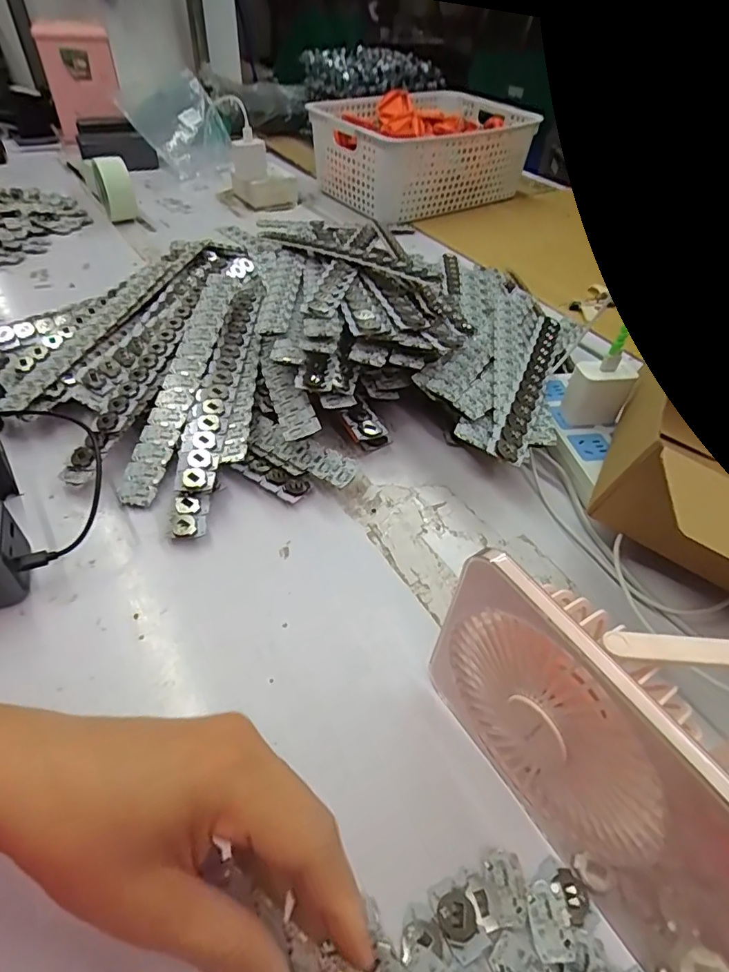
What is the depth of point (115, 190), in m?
0.752
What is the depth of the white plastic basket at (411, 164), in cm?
92.1
